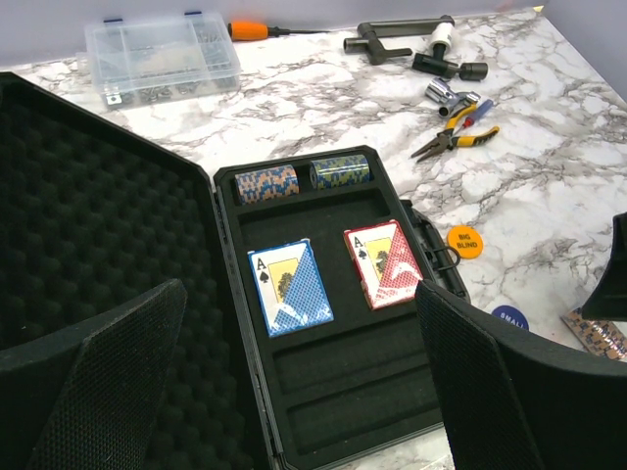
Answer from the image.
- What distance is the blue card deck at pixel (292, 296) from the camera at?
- Approx. 38.2cm.
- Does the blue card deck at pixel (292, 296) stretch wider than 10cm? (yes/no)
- No.
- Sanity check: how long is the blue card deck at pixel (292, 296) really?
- Approx. 8.9cm.
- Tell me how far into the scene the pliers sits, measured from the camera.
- Approx. 57.8cm.
